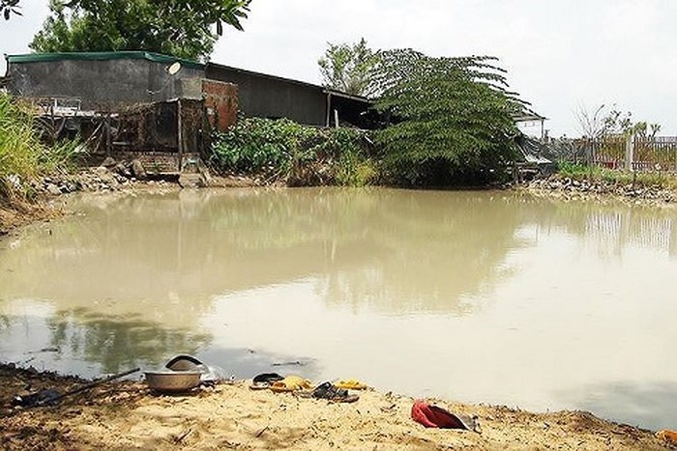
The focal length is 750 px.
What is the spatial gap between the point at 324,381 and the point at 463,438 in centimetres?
158

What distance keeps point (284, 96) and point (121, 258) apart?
16430 millimetres

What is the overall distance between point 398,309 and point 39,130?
44.4 feet

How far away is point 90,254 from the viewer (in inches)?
378

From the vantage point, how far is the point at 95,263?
898cm

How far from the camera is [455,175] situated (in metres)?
23.3

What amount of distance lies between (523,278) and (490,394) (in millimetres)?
4243

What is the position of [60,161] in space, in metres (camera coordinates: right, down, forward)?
(-6.28, -1.44, 16.89)

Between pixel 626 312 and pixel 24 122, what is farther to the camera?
pixel 24 122

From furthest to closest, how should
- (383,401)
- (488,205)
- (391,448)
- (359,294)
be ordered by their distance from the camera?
(488,205), (359,294), (383,401), (391,448)

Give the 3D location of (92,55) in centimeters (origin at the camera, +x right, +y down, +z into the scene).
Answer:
(-688, -476, 2089)

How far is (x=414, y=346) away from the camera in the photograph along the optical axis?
5715 mm

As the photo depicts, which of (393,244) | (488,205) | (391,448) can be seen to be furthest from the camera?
(488,205)

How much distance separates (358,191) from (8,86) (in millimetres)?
10476

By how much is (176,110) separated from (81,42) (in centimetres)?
966

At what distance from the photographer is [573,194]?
21469 millimetres

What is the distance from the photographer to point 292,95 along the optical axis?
25359 mm

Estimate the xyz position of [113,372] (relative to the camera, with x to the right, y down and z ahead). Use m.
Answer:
(-1.47, 0.96, 4.90)

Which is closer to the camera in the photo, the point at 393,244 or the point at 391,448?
the point at 391,448

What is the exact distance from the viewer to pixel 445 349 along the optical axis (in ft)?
18.5

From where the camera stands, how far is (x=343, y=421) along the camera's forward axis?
140 inches

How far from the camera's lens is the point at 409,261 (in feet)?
32.1

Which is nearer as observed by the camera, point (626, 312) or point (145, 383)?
point (145, 383)
